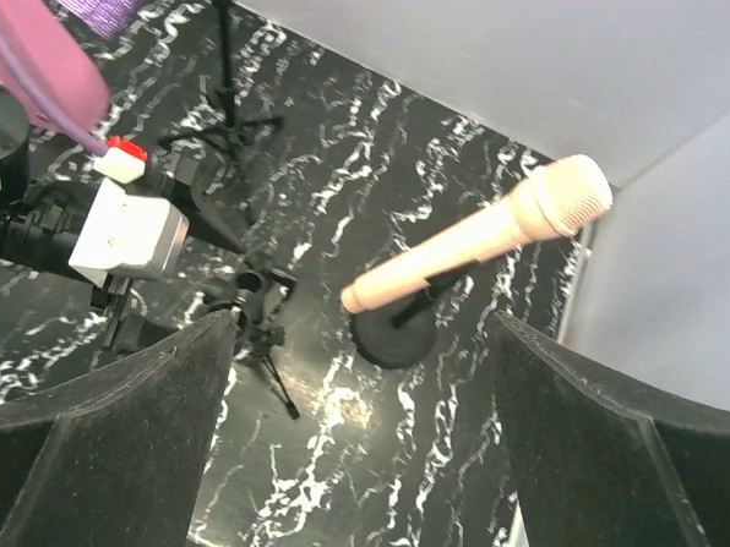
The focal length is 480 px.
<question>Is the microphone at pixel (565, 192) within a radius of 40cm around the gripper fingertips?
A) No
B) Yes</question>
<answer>B</answer>
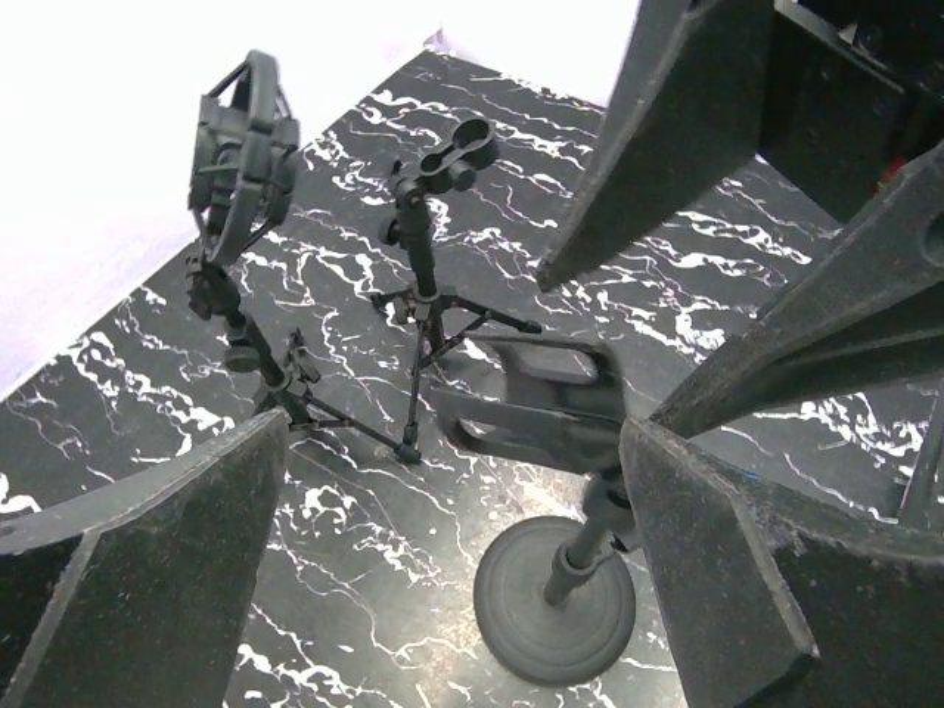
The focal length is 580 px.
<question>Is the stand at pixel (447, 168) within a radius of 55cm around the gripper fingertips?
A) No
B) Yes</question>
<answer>B</answer>
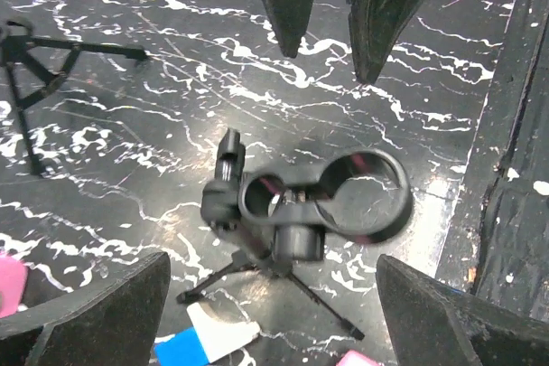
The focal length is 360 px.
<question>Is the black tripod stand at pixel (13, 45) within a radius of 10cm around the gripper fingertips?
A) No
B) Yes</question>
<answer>A</answer>
